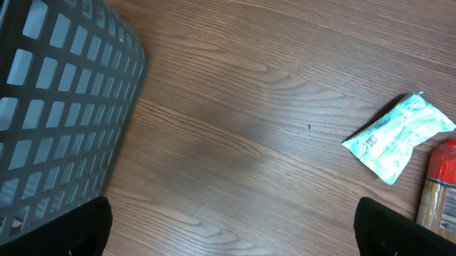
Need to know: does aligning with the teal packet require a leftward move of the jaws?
no
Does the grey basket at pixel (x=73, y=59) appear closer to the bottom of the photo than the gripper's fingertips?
no
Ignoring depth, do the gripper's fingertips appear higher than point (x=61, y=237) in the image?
yes
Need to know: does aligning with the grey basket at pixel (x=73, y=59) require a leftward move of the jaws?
yes
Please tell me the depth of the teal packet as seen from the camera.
around 33.9 cm
